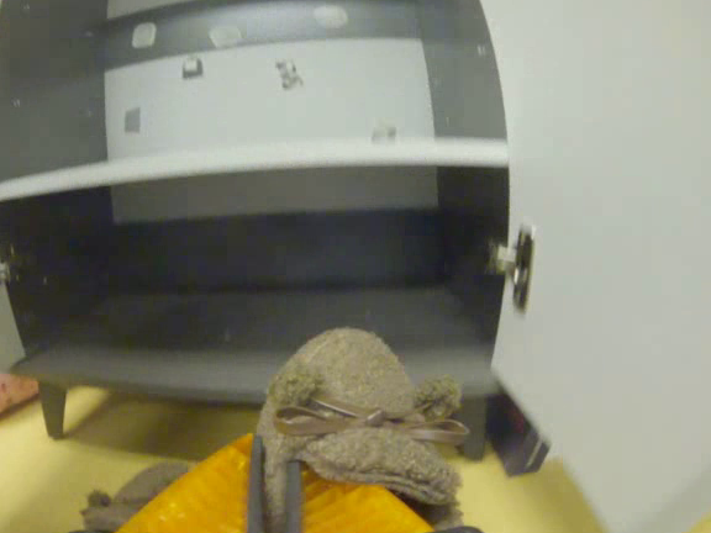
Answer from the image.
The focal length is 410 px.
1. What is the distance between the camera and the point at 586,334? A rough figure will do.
20 centimeters
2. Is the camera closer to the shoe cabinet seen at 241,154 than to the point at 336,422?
no
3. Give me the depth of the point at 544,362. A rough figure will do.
24 centimeters
